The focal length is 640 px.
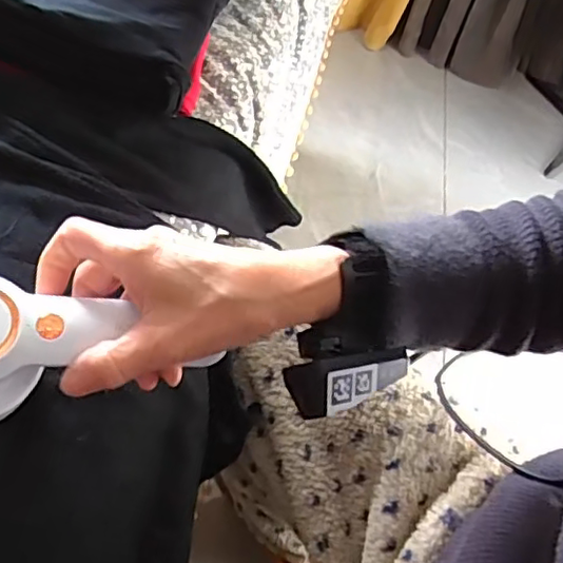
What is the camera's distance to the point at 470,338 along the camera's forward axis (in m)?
0.378

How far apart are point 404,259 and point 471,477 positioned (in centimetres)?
22.6

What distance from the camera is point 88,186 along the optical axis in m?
0.446

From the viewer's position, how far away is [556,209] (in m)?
0.378

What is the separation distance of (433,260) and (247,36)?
419 mm

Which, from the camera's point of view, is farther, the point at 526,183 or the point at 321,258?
the point at 526,183

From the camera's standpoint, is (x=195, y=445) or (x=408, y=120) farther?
(x=408, y=120)

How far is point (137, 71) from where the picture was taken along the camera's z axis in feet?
1.595

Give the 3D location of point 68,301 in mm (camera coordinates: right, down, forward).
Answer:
(-110, 9, 323)

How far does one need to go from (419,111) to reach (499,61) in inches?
11.24

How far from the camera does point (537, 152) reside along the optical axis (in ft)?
4.891

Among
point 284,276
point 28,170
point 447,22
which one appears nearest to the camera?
point 284,276

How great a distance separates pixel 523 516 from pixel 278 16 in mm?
565

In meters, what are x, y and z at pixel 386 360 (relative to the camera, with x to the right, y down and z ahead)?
(0.058, 0.042, 0.369)

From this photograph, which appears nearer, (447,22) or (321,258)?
(321,258)

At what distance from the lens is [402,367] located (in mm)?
375

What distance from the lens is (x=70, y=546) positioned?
0.352m

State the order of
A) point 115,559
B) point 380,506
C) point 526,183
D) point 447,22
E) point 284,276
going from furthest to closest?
point 447,22 > point 526,183 > point 380,506 > point 115,559 > point 284,276

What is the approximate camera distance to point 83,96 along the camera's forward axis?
493 mm

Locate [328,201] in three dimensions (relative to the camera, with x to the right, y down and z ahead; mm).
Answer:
(95, -168, 1300)

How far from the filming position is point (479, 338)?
380 mm

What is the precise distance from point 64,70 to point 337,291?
311 millimetres

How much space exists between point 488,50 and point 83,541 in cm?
158.1
